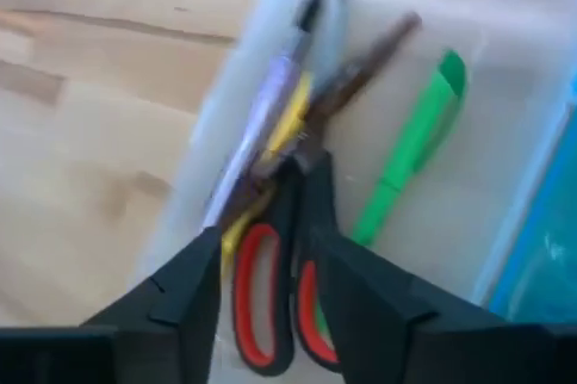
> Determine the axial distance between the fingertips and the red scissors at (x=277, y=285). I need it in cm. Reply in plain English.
Only counting the approach direction, the red scissors at (x=277, y=285) is forward of the fingertip plane by 4.7 centimetres.
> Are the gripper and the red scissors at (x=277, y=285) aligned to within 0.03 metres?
No.
